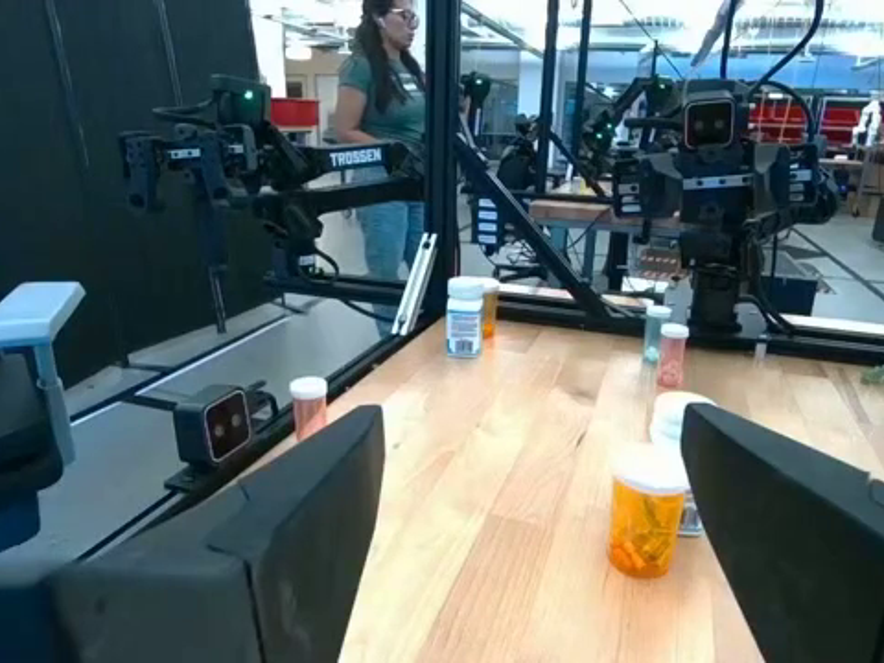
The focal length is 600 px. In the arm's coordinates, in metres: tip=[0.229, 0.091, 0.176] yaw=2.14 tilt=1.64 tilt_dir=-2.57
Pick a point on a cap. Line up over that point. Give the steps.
Cap: at (310, 387)
Where the gripper would land: below the picture
Gap right in the picture ~ -0.143 m
Gap up in the picture ~ 0.310 m
Picture right, in the arm's axes = (cos(yaw), sin(yaw)) = (cos(2.14), sin(2.14)) = (-0.539, 0.842)
Picture up, in the arm's axes = (-sin(yaw), cos(yaw)) = (-0.842, -0.539)
Move = gap right * picture right + gap up * picture up = -0.143 * (-0.539, 0.842) + 0.310 * (-0.842, -0.539) = (-0.184, -0.287) m
New position = tip + move = (0.229, 0.091) + (-0.184, -0.287) = (0.045, -0.196) m
Distance to move = sqrt((-0.184)**2 + (-0.287)**2) = 0.341 m
Lined up before the move (within 0.02 m)? 0.341 >= 0.02, so no
